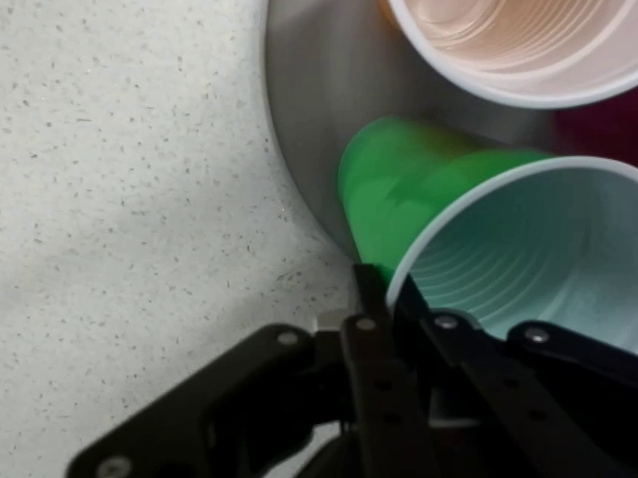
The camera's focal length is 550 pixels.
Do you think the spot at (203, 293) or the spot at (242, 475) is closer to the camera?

The spot at (242, 475)

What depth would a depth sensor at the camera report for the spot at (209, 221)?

26.9 cm

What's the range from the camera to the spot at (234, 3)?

24.1 cm

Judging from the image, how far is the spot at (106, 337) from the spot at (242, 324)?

7.3 cm

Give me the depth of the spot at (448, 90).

25.7 cm

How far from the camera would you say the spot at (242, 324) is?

28.7 cm

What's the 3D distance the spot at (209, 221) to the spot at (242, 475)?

17.5 cm

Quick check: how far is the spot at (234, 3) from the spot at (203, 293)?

14.0 cm

